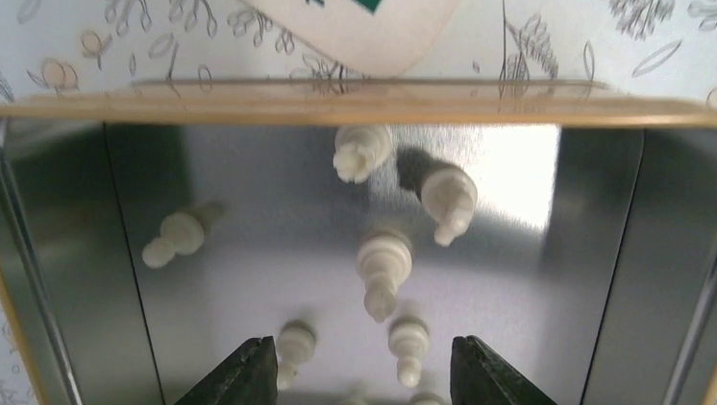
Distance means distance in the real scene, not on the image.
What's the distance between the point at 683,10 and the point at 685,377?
4 in

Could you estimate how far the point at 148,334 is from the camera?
7 in

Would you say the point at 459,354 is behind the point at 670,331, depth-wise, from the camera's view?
no

